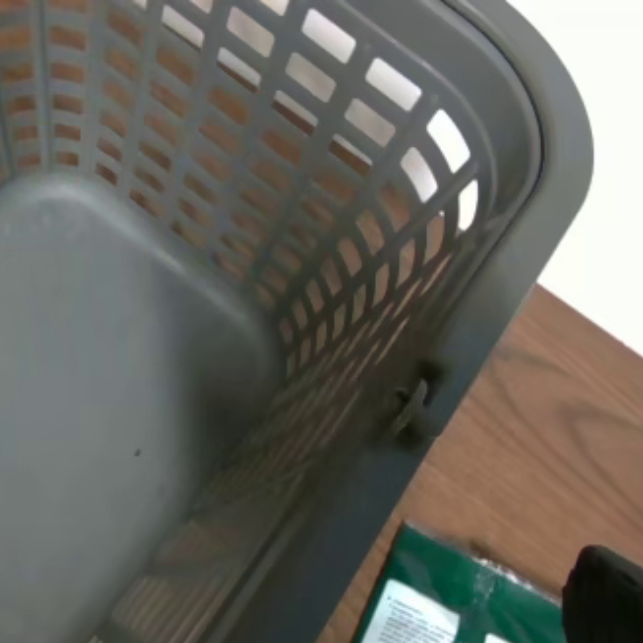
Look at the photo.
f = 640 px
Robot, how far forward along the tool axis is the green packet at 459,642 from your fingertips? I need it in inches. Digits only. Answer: 8.3
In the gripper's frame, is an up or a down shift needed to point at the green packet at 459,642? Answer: down
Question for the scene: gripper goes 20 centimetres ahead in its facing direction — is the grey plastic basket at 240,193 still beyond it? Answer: yep
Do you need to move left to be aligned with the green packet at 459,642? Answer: nope
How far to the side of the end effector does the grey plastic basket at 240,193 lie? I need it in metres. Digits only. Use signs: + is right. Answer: -0.020
